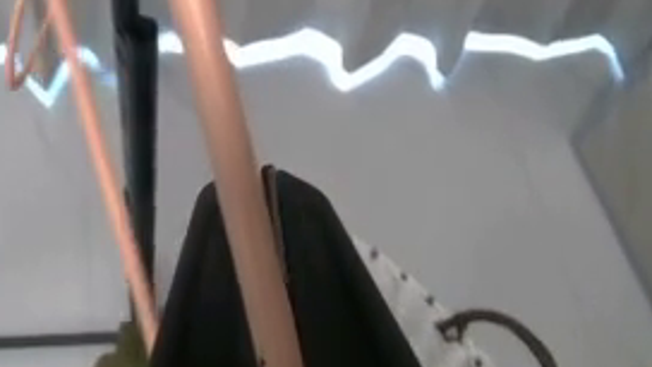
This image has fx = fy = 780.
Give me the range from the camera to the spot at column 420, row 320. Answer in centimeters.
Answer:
around 81.6 cm
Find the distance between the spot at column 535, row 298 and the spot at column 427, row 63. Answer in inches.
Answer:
around 20.3 in
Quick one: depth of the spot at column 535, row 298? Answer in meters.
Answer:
around 1.392 m
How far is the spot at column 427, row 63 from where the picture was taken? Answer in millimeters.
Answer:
around 1617 mm
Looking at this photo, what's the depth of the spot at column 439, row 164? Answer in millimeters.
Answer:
around 1509 mm
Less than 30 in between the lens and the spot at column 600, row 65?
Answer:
no
